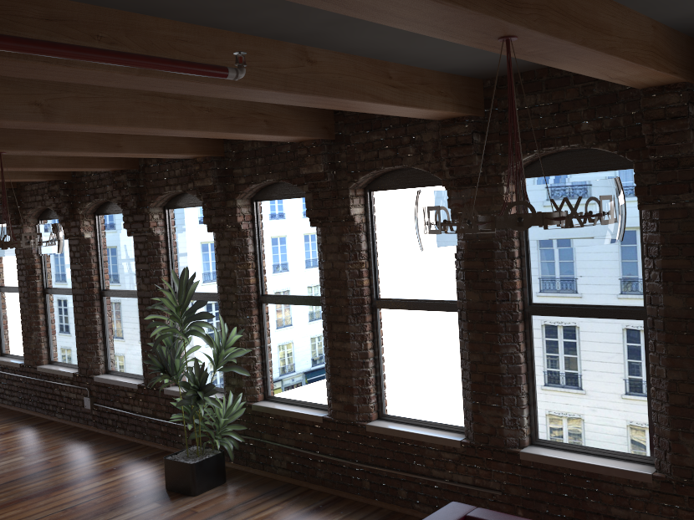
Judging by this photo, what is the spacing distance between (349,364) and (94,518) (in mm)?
2568

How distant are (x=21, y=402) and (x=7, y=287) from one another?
1714mm

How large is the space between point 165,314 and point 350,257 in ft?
9.55

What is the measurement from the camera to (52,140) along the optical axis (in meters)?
5.96

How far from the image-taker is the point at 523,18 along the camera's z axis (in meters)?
2.71

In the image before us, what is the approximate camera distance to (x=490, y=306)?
544cm

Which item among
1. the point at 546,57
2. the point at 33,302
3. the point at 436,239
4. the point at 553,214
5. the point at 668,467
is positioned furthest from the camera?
the point at 33,302

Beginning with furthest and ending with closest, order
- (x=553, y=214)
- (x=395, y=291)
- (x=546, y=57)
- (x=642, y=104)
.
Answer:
1. (x=395, y=291)
2. (x=642, y=104)
3. (x=546, y=57)
4. (x=553, y=214)

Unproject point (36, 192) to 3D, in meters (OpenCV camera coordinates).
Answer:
(-4.06, -0.88, 9.82)

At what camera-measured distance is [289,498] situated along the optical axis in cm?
665

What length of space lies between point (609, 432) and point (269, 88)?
10.9ft

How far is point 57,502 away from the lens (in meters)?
7.01

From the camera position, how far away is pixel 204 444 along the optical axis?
23.2 ft

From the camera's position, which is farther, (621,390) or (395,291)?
(395,291)

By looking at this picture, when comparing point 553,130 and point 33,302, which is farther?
point 33,302

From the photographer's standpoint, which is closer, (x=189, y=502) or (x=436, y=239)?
(x=436, y=239)

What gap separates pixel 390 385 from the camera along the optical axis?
638cm

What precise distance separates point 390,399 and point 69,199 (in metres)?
5.09

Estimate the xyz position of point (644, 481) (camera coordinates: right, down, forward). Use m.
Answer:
(1.94, 1.44, 4.80)

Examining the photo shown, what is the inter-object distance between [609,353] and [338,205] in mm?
2518

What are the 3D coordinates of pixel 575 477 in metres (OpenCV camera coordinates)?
(1.58, 1.50, 5.11)

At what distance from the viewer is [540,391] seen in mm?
5422

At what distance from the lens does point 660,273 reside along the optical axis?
15.1ft
